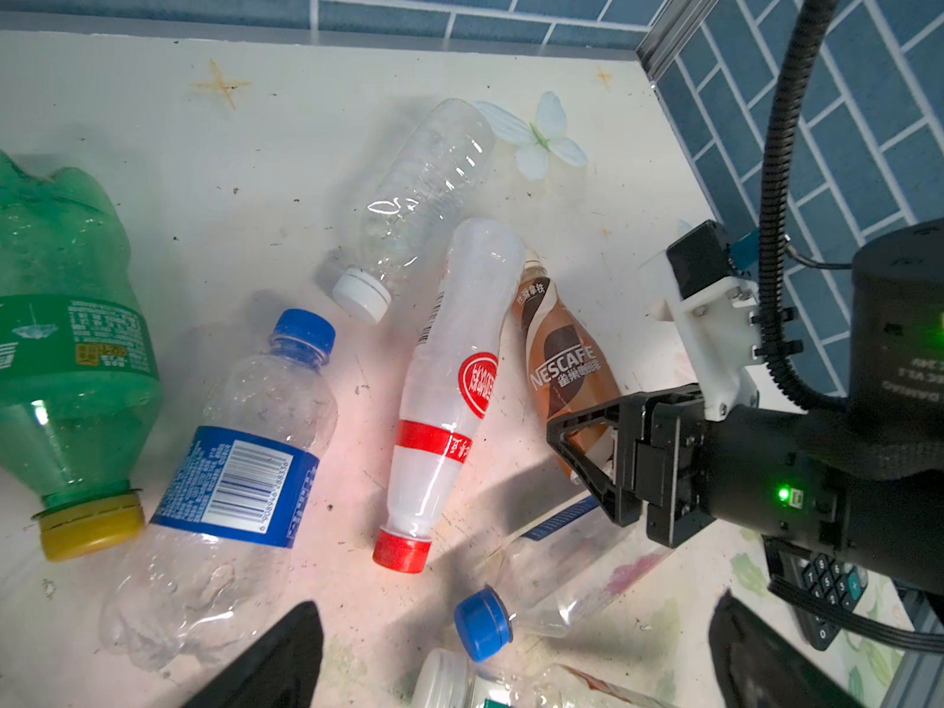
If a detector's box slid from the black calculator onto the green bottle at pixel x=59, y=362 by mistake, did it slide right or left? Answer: left
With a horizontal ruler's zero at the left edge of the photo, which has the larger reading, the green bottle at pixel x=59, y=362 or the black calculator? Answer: the black calculator
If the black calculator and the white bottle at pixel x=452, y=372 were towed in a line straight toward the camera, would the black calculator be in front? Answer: no
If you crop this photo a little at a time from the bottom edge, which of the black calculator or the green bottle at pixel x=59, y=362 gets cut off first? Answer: the black calculator
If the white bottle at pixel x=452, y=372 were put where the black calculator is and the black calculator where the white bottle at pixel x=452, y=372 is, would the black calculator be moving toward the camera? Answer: yes
